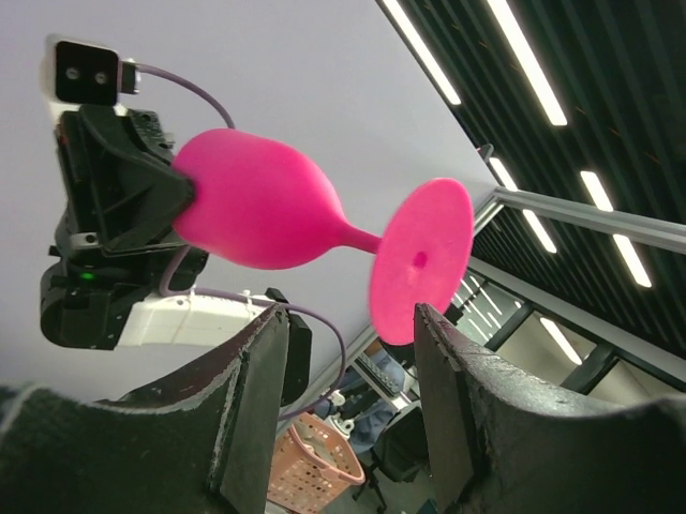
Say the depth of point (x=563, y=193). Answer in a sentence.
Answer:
Point (x=563, y=193) appears at a camera distance of 3023 mm.
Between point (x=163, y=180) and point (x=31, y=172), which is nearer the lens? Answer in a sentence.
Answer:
Of point (x=31, y=172) and point (x=163, y=180), the camera is closer to point (x=163, y=180).
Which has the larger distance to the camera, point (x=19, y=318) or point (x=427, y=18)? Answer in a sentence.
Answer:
Looking at point (x=19, y=318) and point (x=427, y=18), the one further back is point (x=427, y=18).
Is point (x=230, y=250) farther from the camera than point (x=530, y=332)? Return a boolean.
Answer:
False
